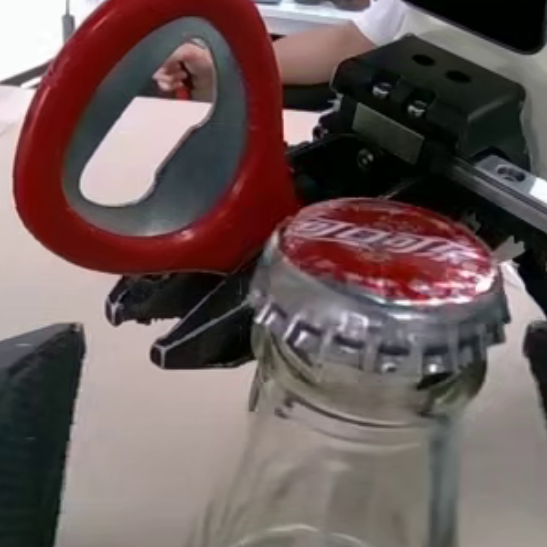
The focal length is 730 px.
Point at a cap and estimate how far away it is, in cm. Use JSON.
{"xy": [381, 286], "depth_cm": 10.0}
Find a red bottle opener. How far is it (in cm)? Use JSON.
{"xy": [218, 198], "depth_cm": 13.8}
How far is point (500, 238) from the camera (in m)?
0.157
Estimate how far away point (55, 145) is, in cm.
11.0
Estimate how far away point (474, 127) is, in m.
0.152
